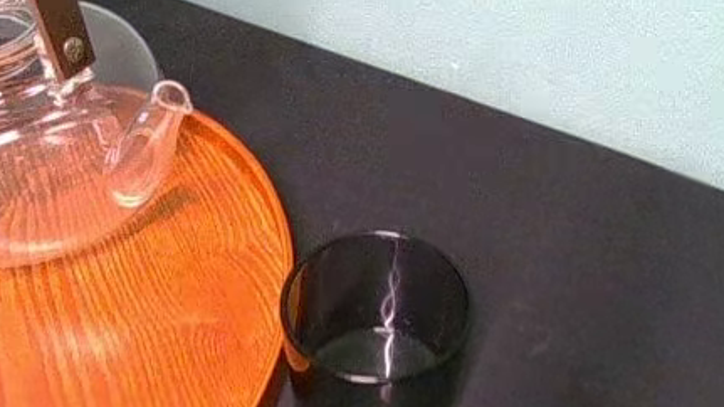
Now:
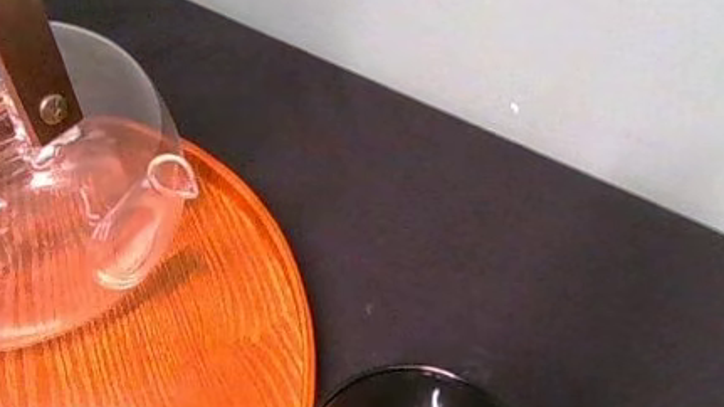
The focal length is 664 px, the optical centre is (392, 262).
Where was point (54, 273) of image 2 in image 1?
[72, 195]
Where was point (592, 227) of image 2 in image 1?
[522, 155]
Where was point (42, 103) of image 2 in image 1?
[66, 44]
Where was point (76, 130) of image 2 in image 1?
[90, 71]
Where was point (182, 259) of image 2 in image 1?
[176, 193]
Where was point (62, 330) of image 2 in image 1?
[79, 248]
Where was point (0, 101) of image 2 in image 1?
[29, 47]
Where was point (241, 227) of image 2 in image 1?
[224, 168]
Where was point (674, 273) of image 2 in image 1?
[590, 186]
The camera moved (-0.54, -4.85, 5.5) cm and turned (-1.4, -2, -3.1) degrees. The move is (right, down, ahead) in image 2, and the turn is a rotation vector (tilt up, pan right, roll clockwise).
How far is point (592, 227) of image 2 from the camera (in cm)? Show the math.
In image 1: (522, 155)
Lens distortion: small
Corrected for the turn = (522, 155) rotated by (1.4, 2, 3.1) degrees = (553, 145)
Disparity in y = 145 - 227 = -82 px
Pixels from centre = 145 - 262 = -117 px
Depth = (focal length * move down - pixels from centre * move ahead) / disparity = (664 * (-4.85) - (-117) * 5.5) / (-82) = (-3220.4 - (-643.5)) / (-82) = -2576.9 / (-82) = 31.4 cm
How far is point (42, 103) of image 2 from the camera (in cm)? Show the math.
In image 1: (66, 44)
Lens distortion: small
Corrected for the turn = (66, 44) rotated by (1.4, 2, 3.1) degrees = (104, 13)
Disparity in y = 13 - 103 = -90 px
Pixels from centre = 13 - 262 = -249 px
Depth = (focal length * move down - pixels from centre * move ahead) / disparity = (664 * (-4.85) - (-249) * 5.5) / (-90) = (-3220.4 - (-1369.5)) / (-90) = -1850.9 / (-90) = 20.6 cm
